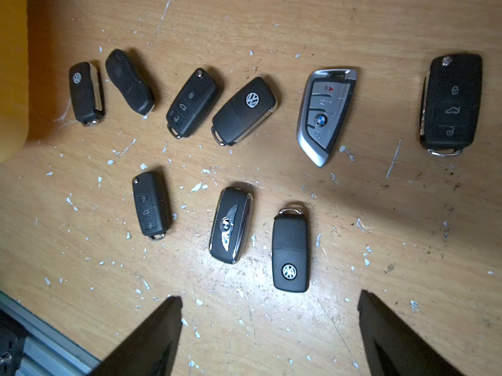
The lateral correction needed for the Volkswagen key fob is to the right.
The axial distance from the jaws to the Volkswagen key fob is 3.0 inches.
